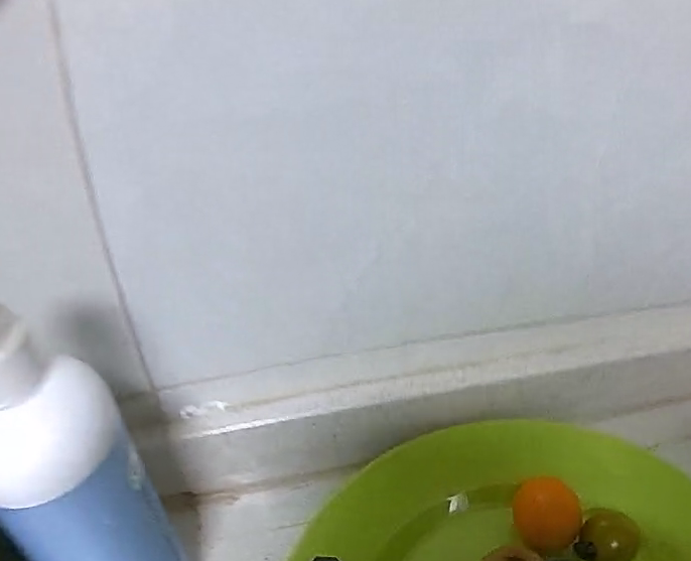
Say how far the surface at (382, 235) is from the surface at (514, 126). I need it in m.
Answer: 0.071 metres
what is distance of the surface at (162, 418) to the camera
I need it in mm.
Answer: 287 millimetres
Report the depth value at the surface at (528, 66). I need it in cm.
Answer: 22.7 centimetres
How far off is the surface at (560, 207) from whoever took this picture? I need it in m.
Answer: 0.266 metres
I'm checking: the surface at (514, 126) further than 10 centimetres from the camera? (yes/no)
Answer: Yes
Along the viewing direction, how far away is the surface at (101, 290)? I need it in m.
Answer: 0.247 metres
